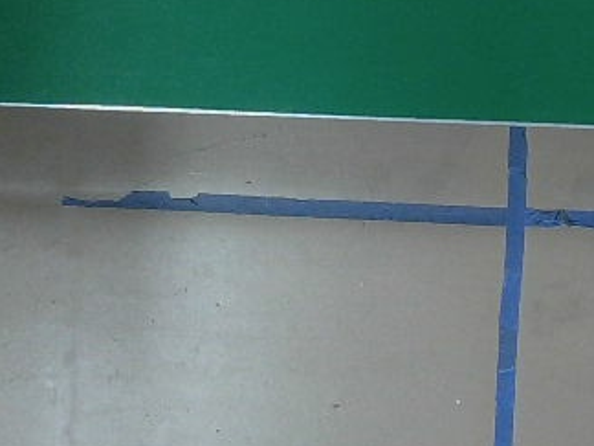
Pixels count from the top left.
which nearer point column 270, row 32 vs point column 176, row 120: Point column 270, row 32.
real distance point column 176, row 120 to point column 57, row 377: 161 mm.
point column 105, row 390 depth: 502 mm.
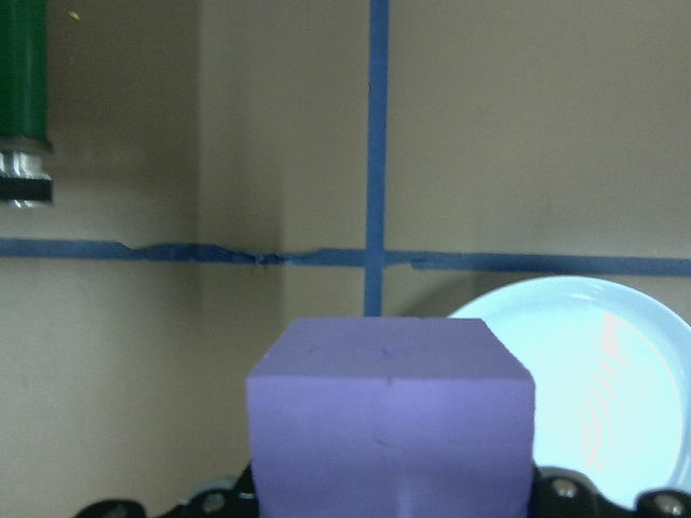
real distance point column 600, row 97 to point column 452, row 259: 116 mm.
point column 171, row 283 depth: 272 mm.
